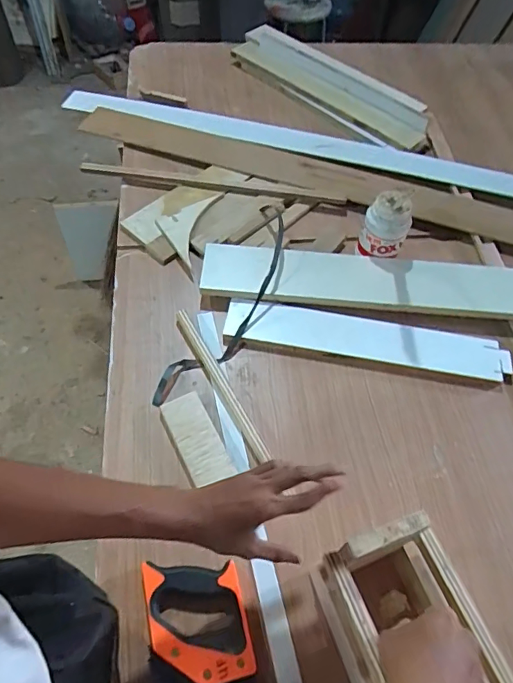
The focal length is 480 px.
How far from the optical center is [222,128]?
1.09 m

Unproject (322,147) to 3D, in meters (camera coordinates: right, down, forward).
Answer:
(0.147, -0.431, 1.070)

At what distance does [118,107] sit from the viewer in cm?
111.6

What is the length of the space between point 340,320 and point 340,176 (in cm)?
36.3

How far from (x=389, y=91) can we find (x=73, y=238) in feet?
3.49

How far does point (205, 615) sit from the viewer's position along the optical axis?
22.80 inches

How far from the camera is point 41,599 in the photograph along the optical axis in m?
0.44

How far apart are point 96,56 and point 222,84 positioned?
153.2 cm

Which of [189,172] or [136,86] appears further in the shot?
[136,86]

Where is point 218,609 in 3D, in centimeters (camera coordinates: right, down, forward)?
(-4.6, 32.4, 58.0)

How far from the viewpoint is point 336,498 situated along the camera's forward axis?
654 mm

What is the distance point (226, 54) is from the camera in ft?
4.04

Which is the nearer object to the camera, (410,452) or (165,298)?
(410,452)

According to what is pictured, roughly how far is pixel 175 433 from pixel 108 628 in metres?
0.27

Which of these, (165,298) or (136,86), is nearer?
(165,298)

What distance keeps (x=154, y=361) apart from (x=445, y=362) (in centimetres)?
46.9

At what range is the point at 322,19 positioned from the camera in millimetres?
2077

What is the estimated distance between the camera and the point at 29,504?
1.302 ft

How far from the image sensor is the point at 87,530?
42.4cm

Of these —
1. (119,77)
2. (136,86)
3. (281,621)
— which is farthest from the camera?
(119,77)

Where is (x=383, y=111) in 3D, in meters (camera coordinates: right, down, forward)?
(0.294, -0.531, 1.110)

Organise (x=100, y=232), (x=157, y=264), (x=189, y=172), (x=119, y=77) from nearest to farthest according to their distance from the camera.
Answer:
(x=157, y=264)
(x=189, y=172)
(x=100, y=232)
(x=119, y=77)

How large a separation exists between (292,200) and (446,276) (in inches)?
13.38
